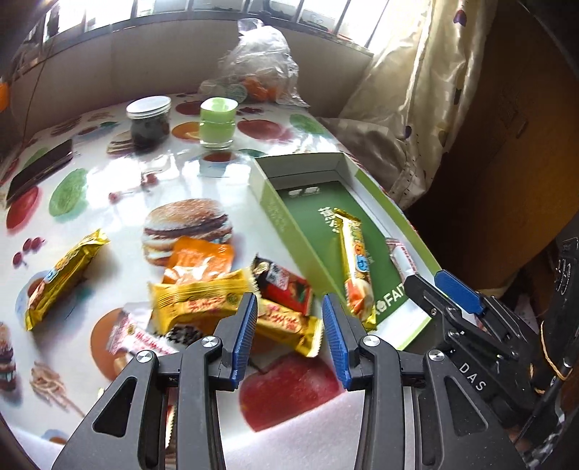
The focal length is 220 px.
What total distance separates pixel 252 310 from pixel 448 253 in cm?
100.6

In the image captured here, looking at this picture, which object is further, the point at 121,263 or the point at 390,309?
the point at 390,309

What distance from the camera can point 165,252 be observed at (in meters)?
0.18

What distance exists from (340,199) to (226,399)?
0.26m

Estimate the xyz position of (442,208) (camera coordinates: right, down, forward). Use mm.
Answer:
(689, -153, 808)

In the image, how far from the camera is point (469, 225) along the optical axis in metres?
0.68

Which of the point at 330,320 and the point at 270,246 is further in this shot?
the point at 270,246

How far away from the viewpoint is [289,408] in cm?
13.9

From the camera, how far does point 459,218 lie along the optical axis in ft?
2.40

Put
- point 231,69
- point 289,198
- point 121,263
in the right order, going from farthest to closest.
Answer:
point 231,69 > point 289,198 > point 121,263

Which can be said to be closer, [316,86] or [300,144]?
[300,144]

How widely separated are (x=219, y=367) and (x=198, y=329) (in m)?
0.09

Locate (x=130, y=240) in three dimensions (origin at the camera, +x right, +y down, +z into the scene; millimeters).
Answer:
(-155, -3, 180)

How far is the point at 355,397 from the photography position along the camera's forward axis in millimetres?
149

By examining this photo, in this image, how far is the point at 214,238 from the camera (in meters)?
0.21

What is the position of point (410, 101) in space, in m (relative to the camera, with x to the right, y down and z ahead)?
(0.340, -0.395, 0.456)

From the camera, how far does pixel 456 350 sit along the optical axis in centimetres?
8.4

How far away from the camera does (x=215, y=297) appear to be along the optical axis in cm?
14.5

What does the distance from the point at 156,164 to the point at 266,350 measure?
260 mm

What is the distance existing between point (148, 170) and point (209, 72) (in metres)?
0.38

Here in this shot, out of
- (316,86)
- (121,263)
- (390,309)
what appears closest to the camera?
(121,263)

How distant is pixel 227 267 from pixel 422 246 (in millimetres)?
223

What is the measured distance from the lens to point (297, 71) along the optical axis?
14.10 inches
